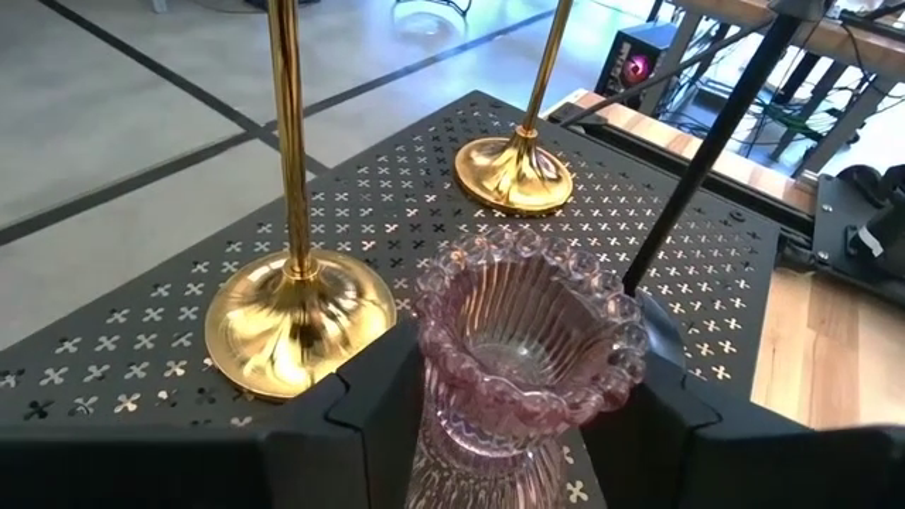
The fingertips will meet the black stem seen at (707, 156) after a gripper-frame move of 2.3 inches right, 1.5 inches up and 1.2 inches forward.
